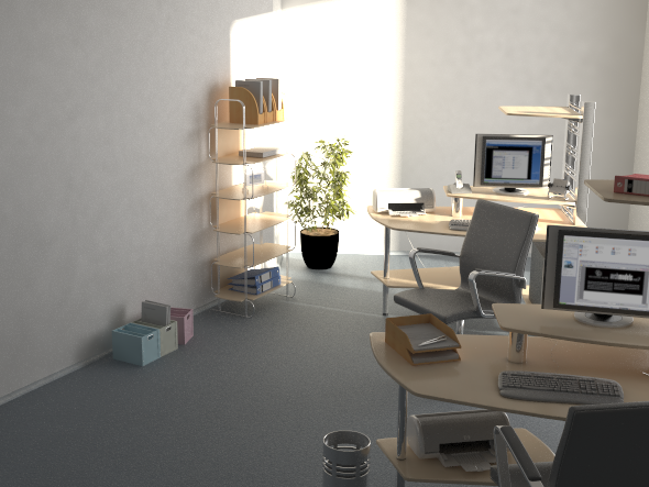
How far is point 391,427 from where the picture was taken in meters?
5.33

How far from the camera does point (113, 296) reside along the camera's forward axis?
629 centimetres

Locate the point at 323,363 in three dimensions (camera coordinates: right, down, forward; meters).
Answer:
(-0.01, 0.76, 6.22)

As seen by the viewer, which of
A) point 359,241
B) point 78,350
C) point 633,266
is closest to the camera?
point 633,266

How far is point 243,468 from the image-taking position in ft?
15.8

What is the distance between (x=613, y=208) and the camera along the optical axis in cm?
863

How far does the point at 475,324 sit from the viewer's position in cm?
698

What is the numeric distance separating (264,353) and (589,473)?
339cm

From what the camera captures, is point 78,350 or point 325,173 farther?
point 325,173

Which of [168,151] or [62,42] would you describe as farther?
[168,151]

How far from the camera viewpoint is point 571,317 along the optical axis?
4.40 metres

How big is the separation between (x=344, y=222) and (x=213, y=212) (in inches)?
73.4

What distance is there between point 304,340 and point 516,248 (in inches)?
65.1

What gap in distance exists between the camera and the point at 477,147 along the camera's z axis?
6948 mm

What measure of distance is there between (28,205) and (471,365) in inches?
108

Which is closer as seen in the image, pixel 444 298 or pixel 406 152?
pixel 444 298

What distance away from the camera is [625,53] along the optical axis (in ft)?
27.2

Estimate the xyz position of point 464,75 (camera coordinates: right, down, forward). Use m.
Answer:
(1.18, -1.43, 8.39)

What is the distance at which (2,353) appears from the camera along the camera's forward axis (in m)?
5.49

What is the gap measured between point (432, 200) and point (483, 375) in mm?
3067

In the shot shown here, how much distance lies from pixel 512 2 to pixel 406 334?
4771 mm

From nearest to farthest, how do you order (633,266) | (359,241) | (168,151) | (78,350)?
(633,266)
(78,350)
(168,151)
(359,241)

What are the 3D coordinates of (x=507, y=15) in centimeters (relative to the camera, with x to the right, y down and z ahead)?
(151, -189, 825)
